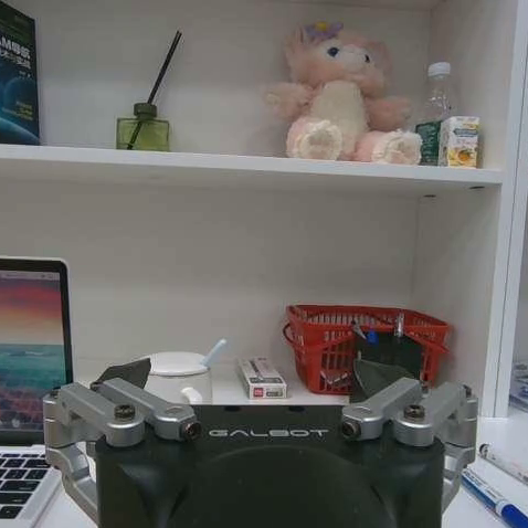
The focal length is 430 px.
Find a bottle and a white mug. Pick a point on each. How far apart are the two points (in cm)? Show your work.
Bottle: pixel (145, 129), depth ≈ 75.0 cm
White mug: pixel (179, 380), depth ≈ 45.7 cm
Gap in the image plane ≈ 37.2 cm
Depth gap = 75.0 - 45.7 = 29.3 cm
Straight-line distance = √(gap in the image plane² + depth gap²) = √(37.2² + 29.3²) = 47.4 cm
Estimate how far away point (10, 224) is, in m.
0.79
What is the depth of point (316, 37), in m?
0.72
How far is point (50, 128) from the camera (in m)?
0.77
